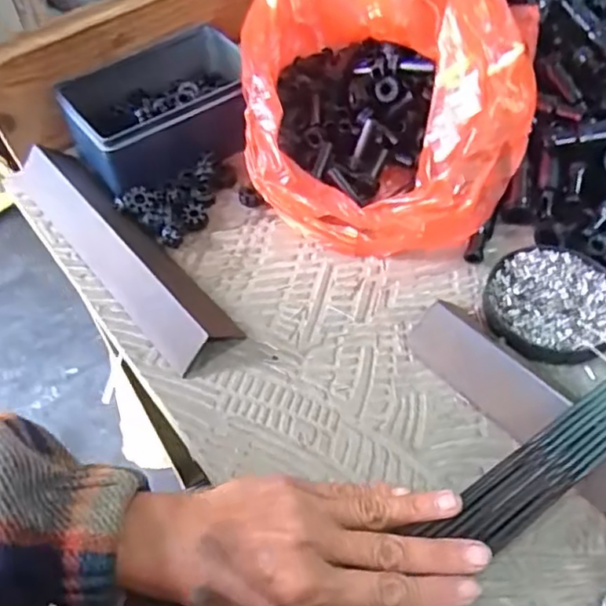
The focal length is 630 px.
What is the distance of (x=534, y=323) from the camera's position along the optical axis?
15.99 inches

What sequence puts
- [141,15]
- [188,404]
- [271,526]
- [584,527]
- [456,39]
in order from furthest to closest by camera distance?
[141,15]
[456,39]
[188,404]
[584,527]
[271,526]

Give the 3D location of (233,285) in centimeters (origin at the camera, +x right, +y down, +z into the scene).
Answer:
(-4.9, -1.2, 44.0)

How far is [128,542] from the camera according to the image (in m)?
0.292

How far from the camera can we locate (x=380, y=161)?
0.494m

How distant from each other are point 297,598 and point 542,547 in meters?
0.133

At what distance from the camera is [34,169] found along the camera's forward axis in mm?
504

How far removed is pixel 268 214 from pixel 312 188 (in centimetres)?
4.7

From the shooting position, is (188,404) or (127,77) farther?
(127,77)

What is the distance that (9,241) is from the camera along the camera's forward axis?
1.686m

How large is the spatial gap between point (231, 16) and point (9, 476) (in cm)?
42.7

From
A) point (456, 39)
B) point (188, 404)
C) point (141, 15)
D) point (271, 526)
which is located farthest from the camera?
point (141, 15)

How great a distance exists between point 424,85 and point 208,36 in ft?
0.629

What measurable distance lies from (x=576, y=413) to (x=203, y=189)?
11.98 inches

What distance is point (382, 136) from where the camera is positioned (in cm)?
49.6

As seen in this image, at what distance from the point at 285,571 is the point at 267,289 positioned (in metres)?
0.201

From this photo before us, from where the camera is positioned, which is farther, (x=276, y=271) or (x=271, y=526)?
(x=276, y=271)

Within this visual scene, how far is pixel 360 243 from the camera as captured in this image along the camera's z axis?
1.452ft

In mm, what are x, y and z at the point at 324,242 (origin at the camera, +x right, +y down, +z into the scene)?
(15, -44, 453)

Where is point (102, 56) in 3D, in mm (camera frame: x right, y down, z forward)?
(-161, -197, 502)

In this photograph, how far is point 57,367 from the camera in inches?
54.29

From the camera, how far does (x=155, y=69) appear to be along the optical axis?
0.540 meters

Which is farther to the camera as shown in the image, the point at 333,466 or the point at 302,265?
the point at 302,265
